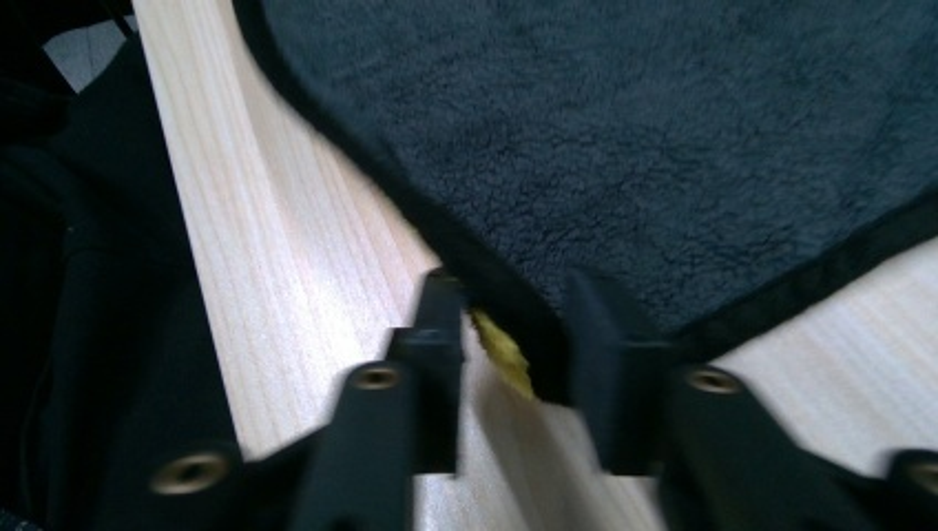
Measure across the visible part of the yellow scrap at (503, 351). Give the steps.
True size: about 2.1 cm
Edges: (477, 309), (533, 399)
Apparent size = sqrt((533 - 477)^2 + (399 - 309)^2) = 106 px
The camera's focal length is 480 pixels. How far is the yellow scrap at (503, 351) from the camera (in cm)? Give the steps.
Distance from the camera = focal length * true size / apparent size = 480 * 2.1 / 106 = 9.5 cm
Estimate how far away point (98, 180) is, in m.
0.285
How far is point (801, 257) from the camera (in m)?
0.102
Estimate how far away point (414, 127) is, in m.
0.148
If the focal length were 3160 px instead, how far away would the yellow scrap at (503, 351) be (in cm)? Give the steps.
Distance from the camera = focal length * true size / apparent size = 3160 * 2.1 / 106 = 62.6 cm
